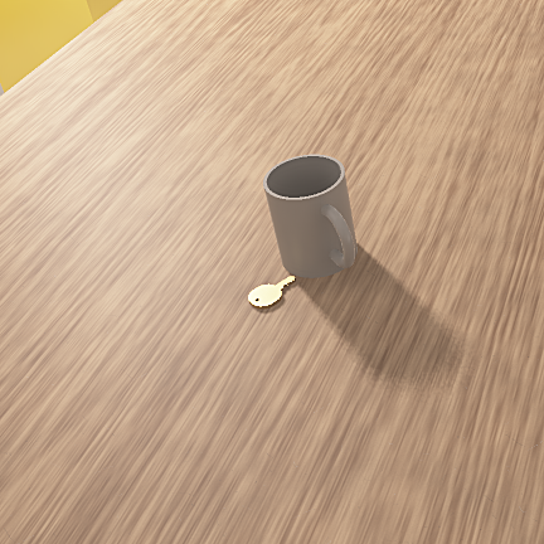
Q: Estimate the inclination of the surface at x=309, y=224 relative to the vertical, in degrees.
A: roughly 0 degrees
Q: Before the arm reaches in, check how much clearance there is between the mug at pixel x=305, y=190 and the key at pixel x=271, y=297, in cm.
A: roughly 0.4 centimetres
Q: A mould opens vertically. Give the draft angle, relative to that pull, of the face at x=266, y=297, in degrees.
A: roughly 89 degrees
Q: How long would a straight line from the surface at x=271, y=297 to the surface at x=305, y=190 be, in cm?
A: roughly 10.7 centimetres
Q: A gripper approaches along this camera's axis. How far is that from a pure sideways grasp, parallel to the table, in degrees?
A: roughly 37 degrees
